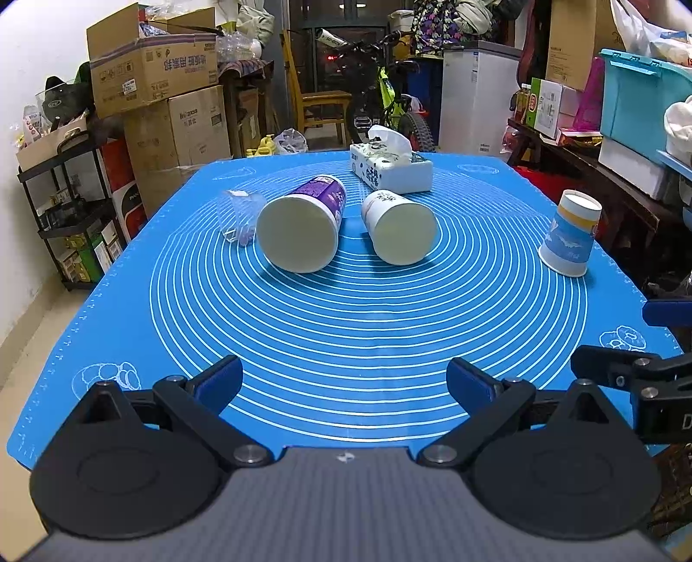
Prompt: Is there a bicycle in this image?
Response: yes

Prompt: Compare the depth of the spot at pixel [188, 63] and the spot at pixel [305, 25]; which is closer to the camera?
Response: spot at pixel [188, 63]

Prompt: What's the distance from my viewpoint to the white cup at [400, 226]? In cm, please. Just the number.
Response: 30.6

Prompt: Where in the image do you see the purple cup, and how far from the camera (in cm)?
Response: [303, 225], 29.4 cm

